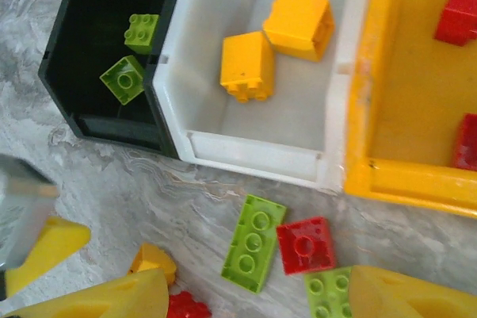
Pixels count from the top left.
When the green lego near (122, 78) is dragged toward the photo's centre, which side of it leads, right or left?
Right
Would the green lego near (122, 78) have to move leftward in the image to sit directly above or below the green brick near (247, 264)?
No
If this scene were split into depth-ordered layers for compositing, would the layer for the red lego near (471, 5) sit below the layer for the green lego near (122, 78)?
No
If the two were slid sideways, each keeping its distance from the camera, until they overlapped in the picture, which of the red lego near (471, 5) or the green lego near (122, 78) would be partly hidden?
The green lego
When swapping the green brick near (247, 264) and the red lego near (471, 5), which object travels toward the left of the frame: the red lego near (471, 5) or the green brick near (247, 264)?
The red lego
